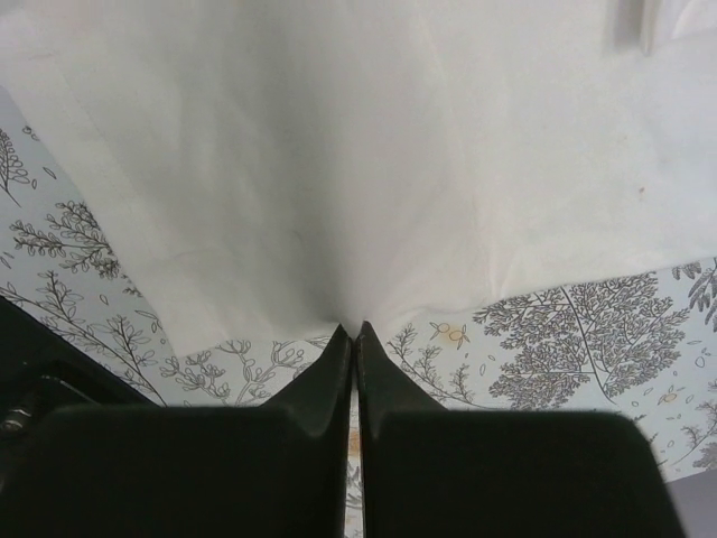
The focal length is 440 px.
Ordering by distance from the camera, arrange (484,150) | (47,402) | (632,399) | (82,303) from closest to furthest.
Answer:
(484,150), (82,303), (47,402), (632,399)

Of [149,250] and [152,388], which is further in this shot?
[152,388]

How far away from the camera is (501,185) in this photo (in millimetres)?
171

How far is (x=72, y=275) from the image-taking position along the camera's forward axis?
0.18 m

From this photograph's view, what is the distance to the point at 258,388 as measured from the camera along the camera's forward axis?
0.757 feet

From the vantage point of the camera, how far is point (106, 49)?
134 mm

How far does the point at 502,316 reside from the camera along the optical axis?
0.21 m

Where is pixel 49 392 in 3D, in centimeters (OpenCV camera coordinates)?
(-15.4, 5.9, 21.7)

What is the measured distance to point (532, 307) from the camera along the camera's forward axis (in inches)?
8.35

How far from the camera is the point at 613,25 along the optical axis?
0.14 meters

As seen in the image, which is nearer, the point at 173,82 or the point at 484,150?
the point at 173,82

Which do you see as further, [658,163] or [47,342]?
[47,342]

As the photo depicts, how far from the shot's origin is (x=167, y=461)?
3.1 centimetres

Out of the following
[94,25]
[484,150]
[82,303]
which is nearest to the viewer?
[94,25]

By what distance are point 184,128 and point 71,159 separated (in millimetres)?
42

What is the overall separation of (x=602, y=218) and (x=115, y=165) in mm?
190

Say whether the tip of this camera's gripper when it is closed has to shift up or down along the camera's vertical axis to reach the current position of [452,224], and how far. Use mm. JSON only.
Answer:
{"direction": "up", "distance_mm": 39}

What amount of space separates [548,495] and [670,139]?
18.3cm

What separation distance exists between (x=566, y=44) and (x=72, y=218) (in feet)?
0.61

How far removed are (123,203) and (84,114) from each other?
3.3 cm

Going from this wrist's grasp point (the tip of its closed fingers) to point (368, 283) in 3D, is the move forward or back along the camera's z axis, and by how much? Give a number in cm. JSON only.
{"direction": "forward", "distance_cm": 4.1}

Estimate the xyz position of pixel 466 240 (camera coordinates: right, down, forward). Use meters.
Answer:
(0.045, -0.014, 0.184)

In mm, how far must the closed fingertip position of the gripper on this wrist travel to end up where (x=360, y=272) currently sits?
43

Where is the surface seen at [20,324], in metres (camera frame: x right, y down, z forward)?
(-0.149, 0.022, 0.192)

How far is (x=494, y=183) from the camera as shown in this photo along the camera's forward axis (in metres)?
0.17

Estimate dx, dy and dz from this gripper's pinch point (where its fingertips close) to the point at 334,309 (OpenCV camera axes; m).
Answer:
(-0.010, -0.003, 0.050)

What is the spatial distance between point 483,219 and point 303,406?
0.13 meters
